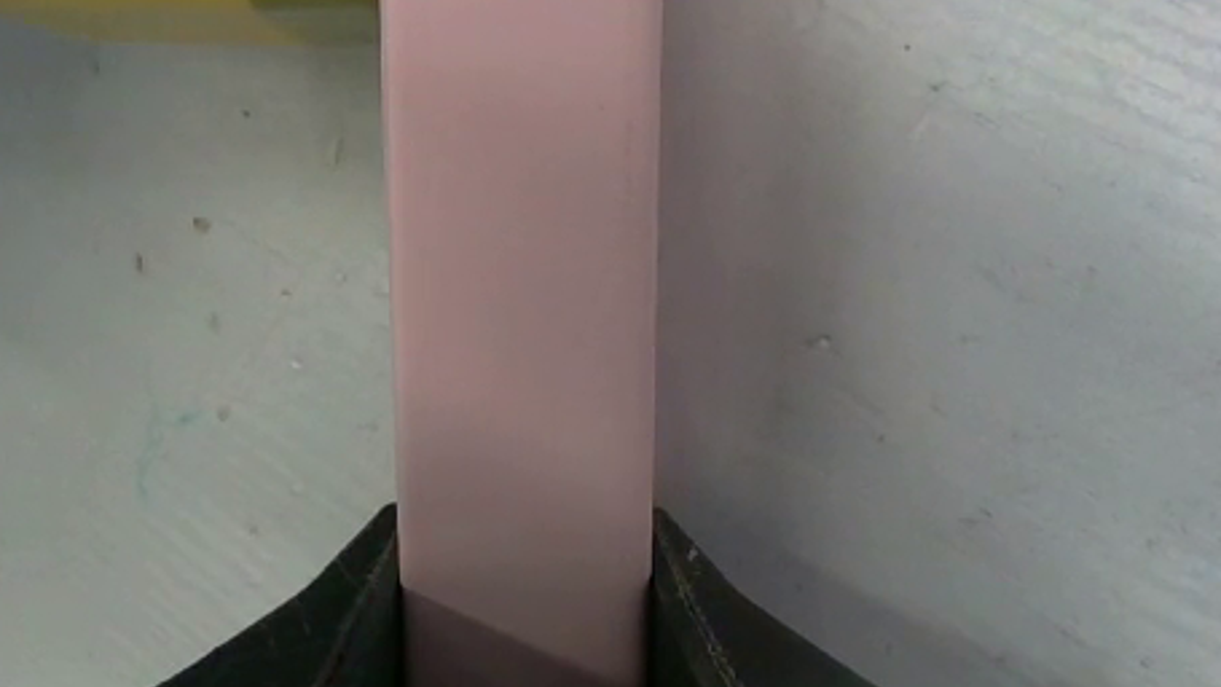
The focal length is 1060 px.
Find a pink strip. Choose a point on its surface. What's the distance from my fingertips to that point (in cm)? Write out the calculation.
Where the fingertips would meet: at (529, 533), depth ≈ 14.9 cm
Pink strip: at (519, 148), depth ≈ 10.2 cm
Forward = object depth - fingertip depth = 10.2 - 14.9 = -4.7 cm
Right of the fingertips ≈ -0.1 cm
Down from the fingertips ≈ -4.3 cm
Total distance = √(forward² + right² + down²) = √((-4.7)² + (-0.1)² + (-4.3)²) = 6.4 cm
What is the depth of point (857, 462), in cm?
13.8
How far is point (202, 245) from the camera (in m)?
0.175
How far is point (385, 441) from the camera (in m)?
0.167
